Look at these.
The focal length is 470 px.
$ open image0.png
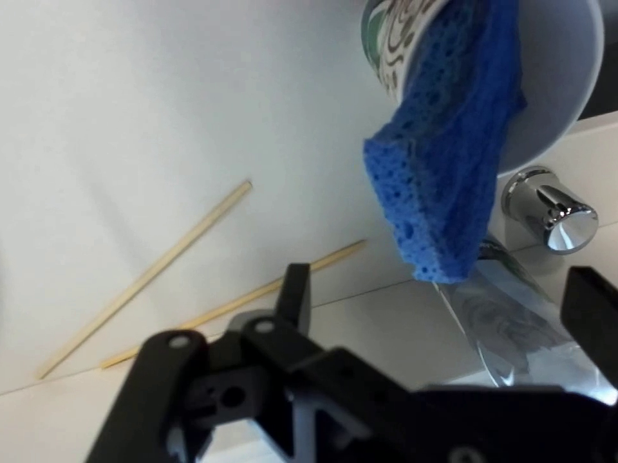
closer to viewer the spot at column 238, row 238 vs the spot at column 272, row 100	The spot at column 272, row 100.
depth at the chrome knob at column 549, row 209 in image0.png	31.3 cm.
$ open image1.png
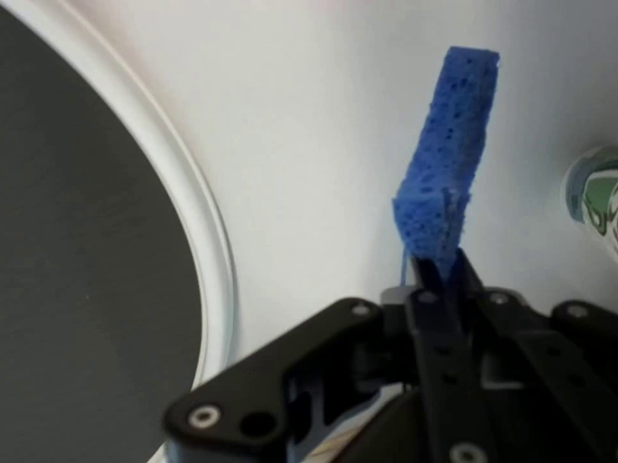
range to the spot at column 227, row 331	30.6 cm.
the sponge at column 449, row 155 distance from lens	15.1 cm.
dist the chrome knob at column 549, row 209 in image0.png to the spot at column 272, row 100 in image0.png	20.0 cm.
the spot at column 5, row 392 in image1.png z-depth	31.6 cm.
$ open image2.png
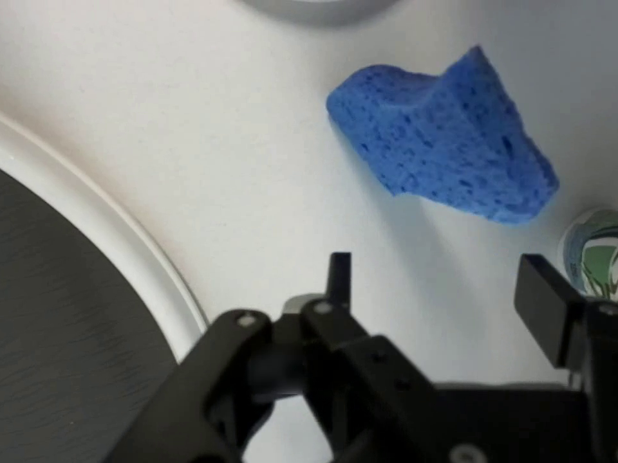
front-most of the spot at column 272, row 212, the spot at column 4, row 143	The spot at column 4, row 143.
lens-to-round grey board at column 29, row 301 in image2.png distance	24.8 cm.
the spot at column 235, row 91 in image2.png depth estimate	25.0 cm.
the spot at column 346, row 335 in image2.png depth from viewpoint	10.8 cm.
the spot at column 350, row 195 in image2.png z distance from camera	27.6 cm.
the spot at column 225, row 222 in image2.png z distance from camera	27.1 cm.
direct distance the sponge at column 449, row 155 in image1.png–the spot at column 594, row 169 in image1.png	19.2 cm.
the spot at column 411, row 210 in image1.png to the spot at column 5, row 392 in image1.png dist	30.3 cm.
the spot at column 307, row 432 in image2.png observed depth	32.7 cm.
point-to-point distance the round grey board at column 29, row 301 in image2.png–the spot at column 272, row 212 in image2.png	13.0 cm.
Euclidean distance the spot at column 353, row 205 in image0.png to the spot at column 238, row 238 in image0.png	8.4 cm.
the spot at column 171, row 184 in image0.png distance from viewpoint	30.4 cm.
